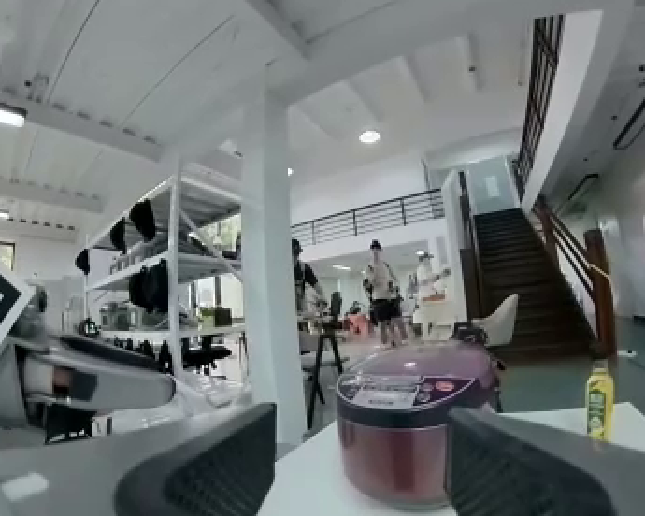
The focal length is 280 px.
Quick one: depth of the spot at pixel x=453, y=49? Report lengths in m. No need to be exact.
4.19 m
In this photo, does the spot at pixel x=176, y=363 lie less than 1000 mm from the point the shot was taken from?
no
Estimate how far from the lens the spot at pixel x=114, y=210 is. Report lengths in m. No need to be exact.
3.59 m
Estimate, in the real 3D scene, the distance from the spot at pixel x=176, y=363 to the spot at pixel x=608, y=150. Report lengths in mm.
5188 mm
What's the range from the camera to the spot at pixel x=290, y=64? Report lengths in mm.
1775 mm
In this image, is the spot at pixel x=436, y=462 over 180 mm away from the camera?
yes
